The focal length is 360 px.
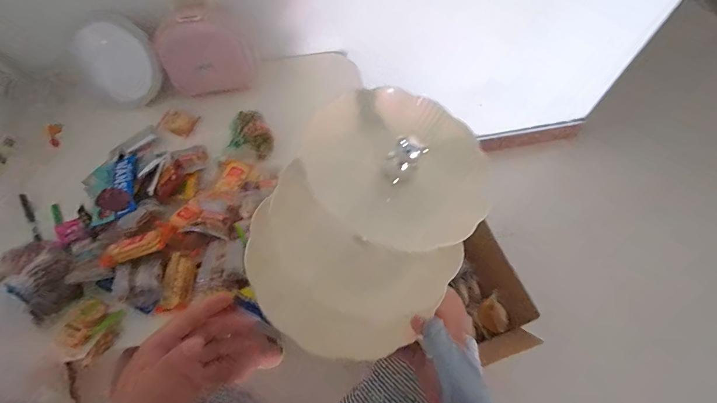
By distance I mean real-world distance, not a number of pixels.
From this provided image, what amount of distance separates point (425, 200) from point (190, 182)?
483 millimetres

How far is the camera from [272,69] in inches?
32.07

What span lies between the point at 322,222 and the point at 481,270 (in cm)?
73.3

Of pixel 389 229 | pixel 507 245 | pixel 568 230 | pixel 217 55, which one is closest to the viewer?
pixel 389 229

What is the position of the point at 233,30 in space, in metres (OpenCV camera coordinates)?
(-0.253, -0.347, 0.730)

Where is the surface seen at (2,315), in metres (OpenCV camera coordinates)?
(-0.512, 0.164, 0.516)

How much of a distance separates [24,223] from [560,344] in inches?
41.76

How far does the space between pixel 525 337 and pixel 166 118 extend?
93.1cm

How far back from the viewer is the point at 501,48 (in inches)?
44.35

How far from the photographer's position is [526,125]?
4.260 ft

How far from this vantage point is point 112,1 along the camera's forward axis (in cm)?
66.9

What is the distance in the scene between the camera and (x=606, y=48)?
3.582ft

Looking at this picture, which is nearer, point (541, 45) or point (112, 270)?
point (112, 270)

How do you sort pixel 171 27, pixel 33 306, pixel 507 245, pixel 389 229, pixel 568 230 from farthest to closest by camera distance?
pixel 507 245
pixel 568 230
pixel 171 27
pixel 33 306
pixel 389 229

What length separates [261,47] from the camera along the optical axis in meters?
0.78

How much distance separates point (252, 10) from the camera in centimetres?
72.8

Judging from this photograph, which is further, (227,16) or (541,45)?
(541,45)

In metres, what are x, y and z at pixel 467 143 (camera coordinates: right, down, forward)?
(0.091, -0.048, 0.299)

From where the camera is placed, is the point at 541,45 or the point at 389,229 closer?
the point at 389,229

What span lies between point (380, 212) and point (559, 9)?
3.585 feet

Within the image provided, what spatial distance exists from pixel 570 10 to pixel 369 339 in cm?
114.1

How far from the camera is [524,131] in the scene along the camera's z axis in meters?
1.31

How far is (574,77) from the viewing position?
3.838 ft
